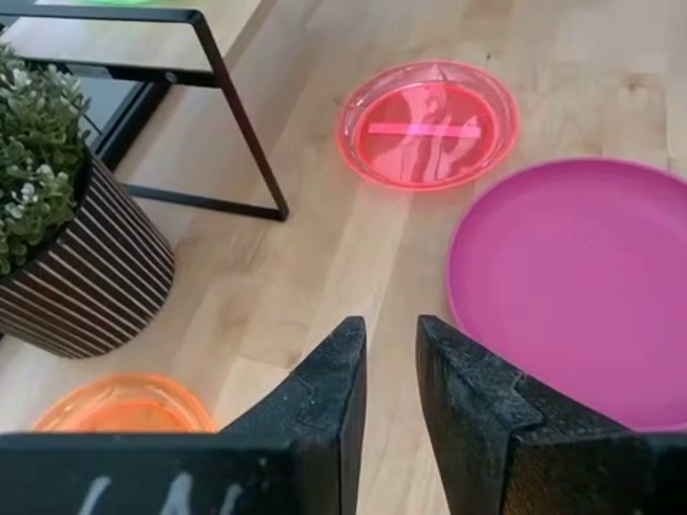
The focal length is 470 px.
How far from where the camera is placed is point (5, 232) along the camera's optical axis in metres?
0.24

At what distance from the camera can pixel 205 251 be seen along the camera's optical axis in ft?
1.28

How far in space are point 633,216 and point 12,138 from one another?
0.39 metres

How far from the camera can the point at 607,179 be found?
1.107 ft

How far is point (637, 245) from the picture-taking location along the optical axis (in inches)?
12.37

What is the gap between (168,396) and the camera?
0.32 metres

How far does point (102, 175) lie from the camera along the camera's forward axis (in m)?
0.30

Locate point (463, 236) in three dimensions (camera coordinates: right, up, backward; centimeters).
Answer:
(8.5, 1.5, -33.1)

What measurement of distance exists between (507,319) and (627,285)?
8.3 centimetres

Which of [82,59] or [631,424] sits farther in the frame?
[82,59]

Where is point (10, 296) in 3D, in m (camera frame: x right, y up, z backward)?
(-0.193, -0.023, -0.268)

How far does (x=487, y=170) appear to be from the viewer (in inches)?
14.91

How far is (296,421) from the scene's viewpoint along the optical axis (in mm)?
61

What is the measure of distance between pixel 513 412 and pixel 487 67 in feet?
1.47

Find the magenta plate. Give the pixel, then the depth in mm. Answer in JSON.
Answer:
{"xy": [603, 286], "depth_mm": 304}

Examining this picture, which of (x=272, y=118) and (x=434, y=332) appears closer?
(x=434, y=332)

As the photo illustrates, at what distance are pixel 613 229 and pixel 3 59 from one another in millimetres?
384

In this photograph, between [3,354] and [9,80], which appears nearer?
[9,80]
